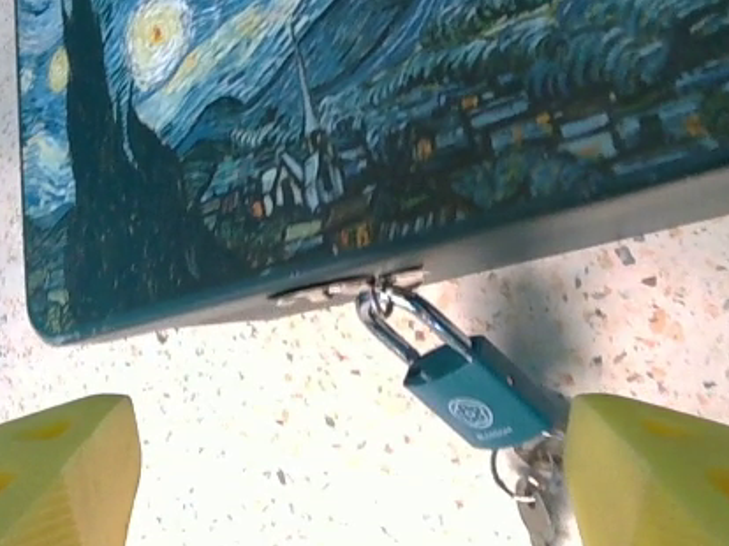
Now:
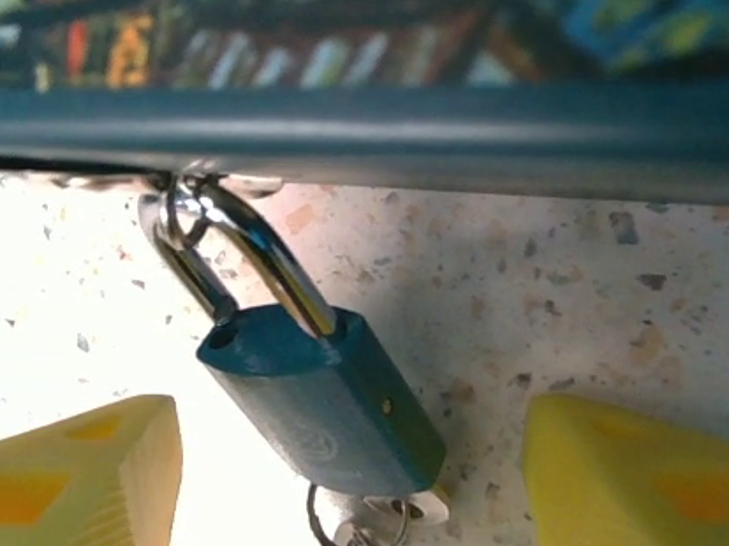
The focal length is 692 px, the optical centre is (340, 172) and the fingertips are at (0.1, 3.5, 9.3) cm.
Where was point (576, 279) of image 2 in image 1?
[608, 292]
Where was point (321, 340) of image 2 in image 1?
[464, 353]
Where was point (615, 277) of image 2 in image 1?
[629, 285]
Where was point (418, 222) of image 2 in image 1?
[510, 286]
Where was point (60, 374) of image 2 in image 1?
[320, 445]
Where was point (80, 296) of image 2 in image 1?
[322, 391]
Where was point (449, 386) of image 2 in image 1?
[557, 378]
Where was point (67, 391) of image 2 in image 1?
[327, 457]
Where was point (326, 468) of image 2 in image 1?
[491, 431]
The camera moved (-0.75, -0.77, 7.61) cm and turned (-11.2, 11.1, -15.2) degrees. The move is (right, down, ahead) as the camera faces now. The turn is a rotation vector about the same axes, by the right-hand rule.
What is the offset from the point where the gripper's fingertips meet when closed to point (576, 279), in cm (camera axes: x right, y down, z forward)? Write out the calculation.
Same point in image 1: (608, 292)
Lens distortion: small
Corrected for the turn = (608, 292) rotated by (11.2, -11.1, 15.2) degrees = (440, 198)
Shift in x = 440 - 576 = -136 px
Pixels from centre = 440 - 340 = 100 px
Depth = (focal length * move right - pixels from centre * move ahead) / shift = (692 * (-0.75) - 100 * 7.61) / (-136) = (-519 - 761) / (-136) = -1280 / (-136) = 9.4 cm
Right of the camera = (x - centre x) * depth / focal length = (576 - 340) * 9.4 / 692 = 3.2 cm
Down from the camera = (y - centre y) * depth / focal length = (279 - 172) * 9.4 / 692 = 1.5 cm
Offset = (right, down, depth) - fingertips = (3.2, 1.5, 9.4) - (0.1, 3.5, 9.3) = (3.1, -2.0, 0.1) cm
Between the fingers? maybe
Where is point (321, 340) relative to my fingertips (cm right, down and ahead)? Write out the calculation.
Same point in image 1: (464, 353)
Lens distortion: small
Corrected for the turn = (464, 353) rotated by (11.2, -11.1, 15.2) degrees = (296, 221)
Shift in y = 221 - 340 = -119 px
Pixels from centre = 221 - 172 = 49 px
Depth = (focal length * move down - pixels from centre * move ahead) / shift = (692 * (-0.77) - 49 * 7.61) / (-119) = (-532.84 - 372.89) / (-119) = -905.73 / (-119) = 7.6 cm
Right of the camera = (x - centre x) * depth / focal length = (321 - 340) * 7.6 / 692 = -0.2 cm
Down from the camera = (y - centre y) * depth / focal length = (340 - 172) * 7.6 / 692 = 1.8 cm
Offset = (right, down, depth) - fingertips = (-0.2, 1.8, 7.6) - (0.1, 3.5, 9.3) = (-0.3, -1.7, -1.7) cm
Between the fingers? no
